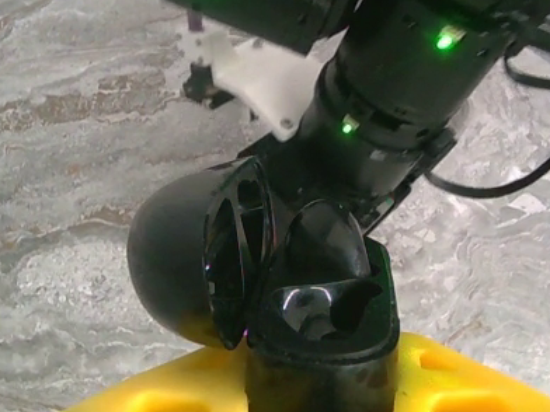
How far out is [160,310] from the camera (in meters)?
0.07

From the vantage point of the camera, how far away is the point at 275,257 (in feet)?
0.28

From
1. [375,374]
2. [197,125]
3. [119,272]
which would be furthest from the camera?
[197,125]

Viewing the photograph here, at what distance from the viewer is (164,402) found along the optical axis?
0.232 ft

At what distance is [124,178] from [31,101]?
0.286 ft

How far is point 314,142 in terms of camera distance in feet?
0.81

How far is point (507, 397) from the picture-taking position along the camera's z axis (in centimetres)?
6.8

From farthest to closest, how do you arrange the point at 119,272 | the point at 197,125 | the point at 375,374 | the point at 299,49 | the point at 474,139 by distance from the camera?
1. the point at 474,139
2. the point at 197,125
3. the point at 119,272
4. the point at 299,49
5. the point at 375,374

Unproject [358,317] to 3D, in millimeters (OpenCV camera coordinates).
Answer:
(12, 16, 79)

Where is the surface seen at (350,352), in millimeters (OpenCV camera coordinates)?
(9, 17, 65)

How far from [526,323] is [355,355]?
1.149 ft

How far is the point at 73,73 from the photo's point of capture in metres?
0.40

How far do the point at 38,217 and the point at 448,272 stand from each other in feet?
0.87

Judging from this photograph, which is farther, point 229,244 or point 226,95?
point 226,95

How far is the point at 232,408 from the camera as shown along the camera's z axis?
68mm

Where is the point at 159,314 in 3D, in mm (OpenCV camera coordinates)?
(-15, 14, 73)

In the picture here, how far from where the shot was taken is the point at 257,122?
41.6 centimetres

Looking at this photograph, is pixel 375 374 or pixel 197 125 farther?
pixel 197 125

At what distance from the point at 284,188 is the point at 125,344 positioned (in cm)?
12.4

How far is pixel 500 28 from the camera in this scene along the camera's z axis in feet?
0.57

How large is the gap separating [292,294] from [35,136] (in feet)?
1.08

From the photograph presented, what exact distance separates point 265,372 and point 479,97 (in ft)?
1.64
